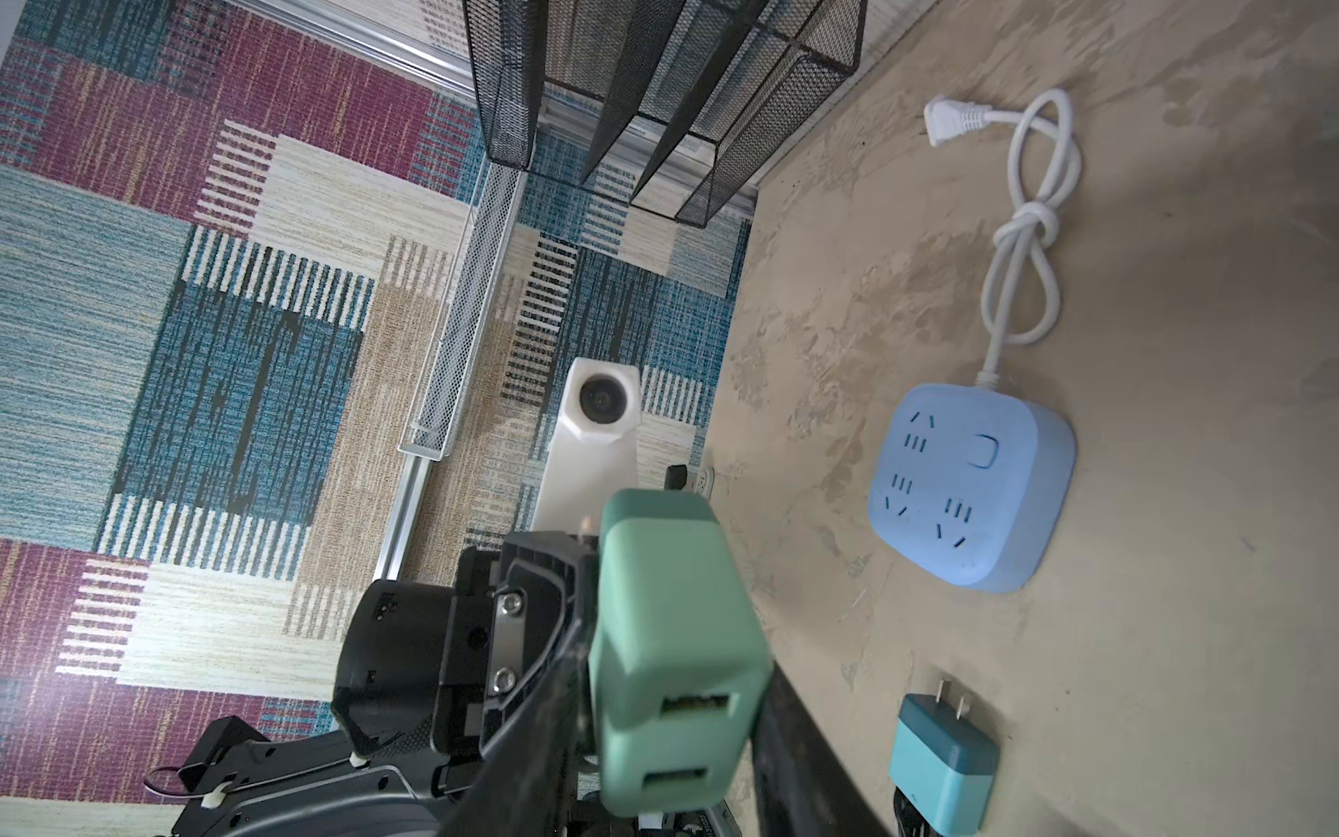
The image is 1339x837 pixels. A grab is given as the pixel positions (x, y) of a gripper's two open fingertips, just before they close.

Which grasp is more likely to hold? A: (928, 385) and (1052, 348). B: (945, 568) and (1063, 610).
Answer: A

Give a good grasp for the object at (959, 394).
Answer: [[981, 358], [1045, 359]]

